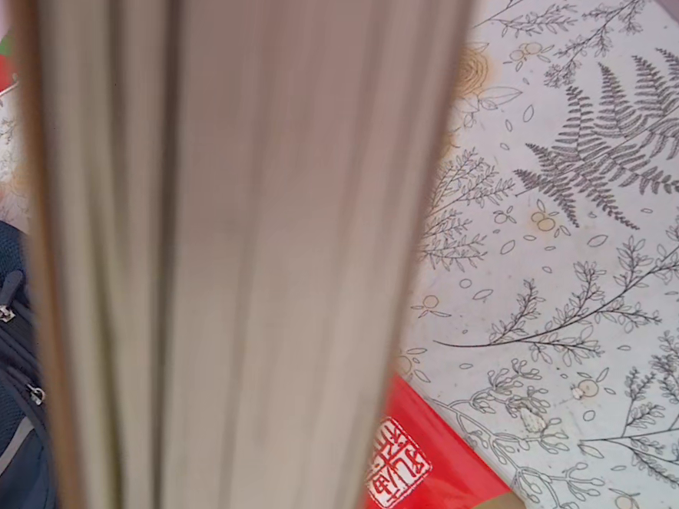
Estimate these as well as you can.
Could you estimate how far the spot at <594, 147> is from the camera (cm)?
37.6
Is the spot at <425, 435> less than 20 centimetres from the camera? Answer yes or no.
no
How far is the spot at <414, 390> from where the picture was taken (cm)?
32.0
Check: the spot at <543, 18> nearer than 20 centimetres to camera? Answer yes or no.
no
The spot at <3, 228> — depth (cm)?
34.7
